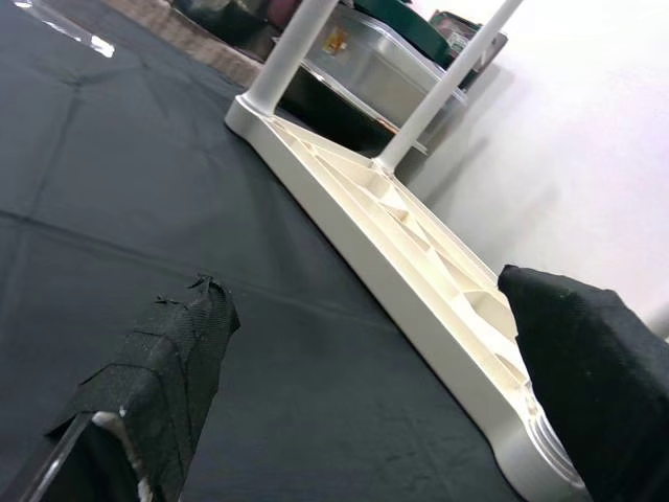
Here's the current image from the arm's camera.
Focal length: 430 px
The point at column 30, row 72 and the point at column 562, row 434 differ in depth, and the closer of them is the point at column 562, row 434.
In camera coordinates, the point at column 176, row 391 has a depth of 70mm.
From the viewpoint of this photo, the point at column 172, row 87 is 541mm away.
